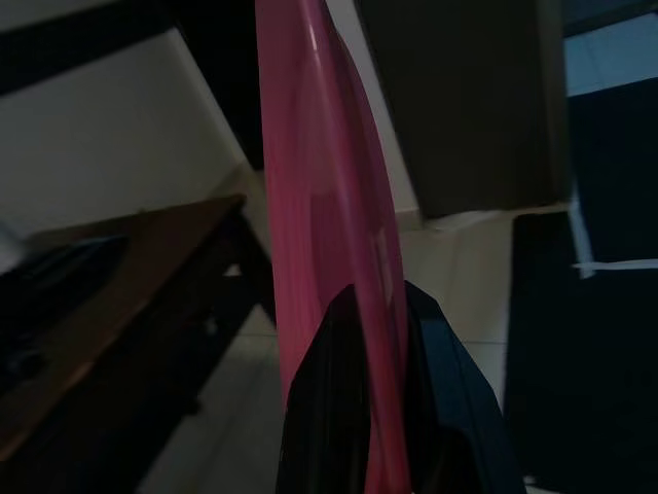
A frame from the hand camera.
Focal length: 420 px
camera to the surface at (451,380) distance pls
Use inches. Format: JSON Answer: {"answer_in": 2.7}
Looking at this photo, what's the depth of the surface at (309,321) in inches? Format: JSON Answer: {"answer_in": 7.1}
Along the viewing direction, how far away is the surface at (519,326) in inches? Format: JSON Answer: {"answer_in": 40.3}
